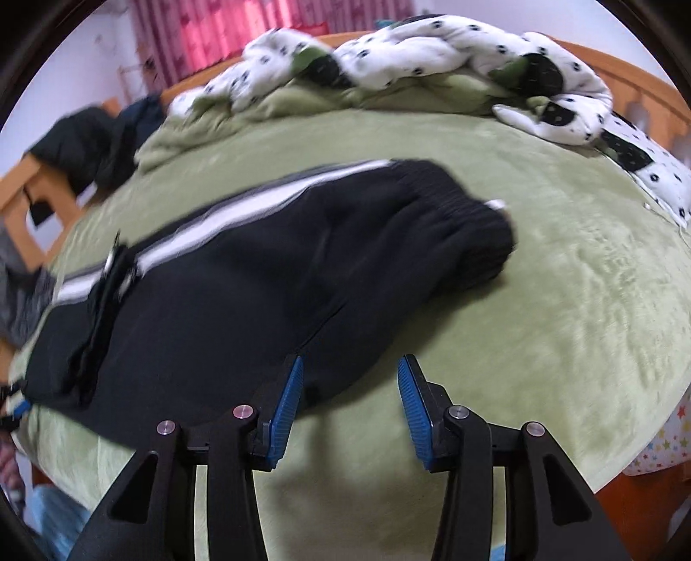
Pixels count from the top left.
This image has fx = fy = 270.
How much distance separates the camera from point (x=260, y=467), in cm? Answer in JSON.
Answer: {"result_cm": 6.2}
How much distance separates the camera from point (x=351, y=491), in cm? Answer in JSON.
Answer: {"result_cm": 12.1}
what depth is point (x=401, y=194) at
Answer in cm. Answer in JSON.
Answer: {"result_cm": 18.8}
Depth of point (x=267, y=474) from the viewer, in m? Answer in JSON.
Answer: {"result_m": 0.130}
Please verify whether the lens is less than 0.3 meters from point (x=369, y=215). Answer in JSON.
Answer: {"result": true}
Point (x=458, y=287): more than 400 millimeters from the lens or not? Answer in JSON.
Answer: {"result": false}
